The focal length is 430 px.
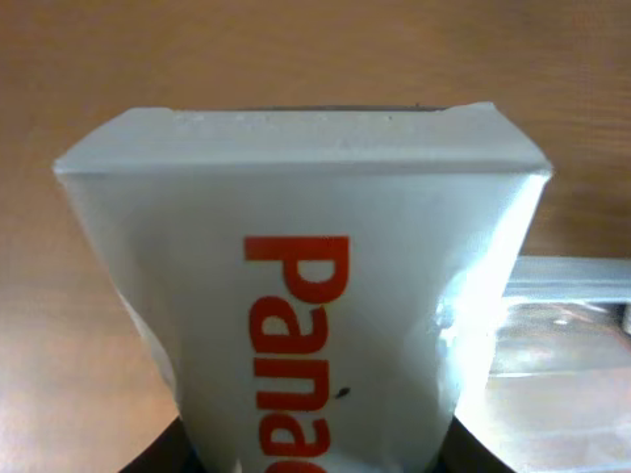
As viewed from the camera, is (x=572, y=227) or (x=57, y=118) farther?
(x=572, y=227)

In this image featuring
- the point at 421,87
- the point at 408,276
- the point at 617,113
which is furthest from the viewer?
the point at 617,113

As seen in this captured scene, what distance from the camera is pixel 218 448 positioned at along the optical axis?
65 millimetres

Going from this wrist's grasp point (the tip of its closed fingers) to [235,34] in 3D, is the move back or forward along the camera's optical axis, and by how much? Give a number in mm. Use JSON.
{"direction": "forward", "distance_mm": 164}

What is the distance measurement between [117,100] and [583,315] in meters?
0.41

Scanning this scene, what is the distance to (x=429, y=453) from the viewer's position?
0.195 ft

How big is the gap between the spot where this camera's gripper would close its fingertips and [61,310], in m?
0.25

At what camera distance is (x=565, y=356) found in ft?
1.28

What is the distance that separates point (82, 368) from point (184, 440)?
0.28m

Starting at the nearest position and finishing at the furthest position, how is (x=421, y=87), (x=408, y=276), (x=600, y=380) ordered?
(x=408, y=276) → (x=421, y=87) → (x=600, y=380)

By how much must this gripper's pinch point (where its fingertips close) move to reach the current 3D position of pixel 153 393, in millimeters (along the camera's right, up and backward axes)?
(-118, -80, -215)

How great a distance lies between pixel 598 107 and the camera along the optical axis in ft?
1.07

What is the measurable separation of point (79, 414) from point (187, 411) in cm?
30.0

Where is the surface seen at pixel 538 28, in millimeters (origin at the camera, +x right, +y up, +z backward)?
(159, 149, -300)

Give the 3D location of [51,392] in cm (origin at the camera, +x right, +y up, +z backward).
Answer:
(-18.1, -10.7, -29.3)

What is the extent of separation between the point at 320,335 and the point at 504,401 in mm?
403

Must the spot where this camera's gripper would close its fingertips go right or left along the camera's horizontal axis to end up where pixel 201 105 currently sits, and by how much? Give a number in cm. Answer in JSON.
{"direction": "left", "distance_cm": 7.1}

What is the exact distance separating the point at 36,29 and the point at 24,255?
0.13m

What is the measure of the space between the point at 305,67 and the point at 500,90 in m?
0.14

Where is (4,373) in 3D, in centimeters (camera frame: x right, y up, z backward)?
(-20.6, -9.1, -28.3)

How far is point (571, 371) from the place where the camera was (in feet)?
1.30

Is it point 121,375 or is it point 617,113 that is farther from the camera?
point 617,113

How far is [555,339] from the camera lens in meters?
0.38

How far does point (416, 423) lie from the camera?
6.0 centimetres

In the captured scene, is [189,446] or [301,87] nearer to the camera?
[189,446]

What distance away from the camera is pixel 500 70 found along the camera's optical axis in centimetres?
30.2

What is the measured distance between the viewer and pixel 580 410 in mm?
416
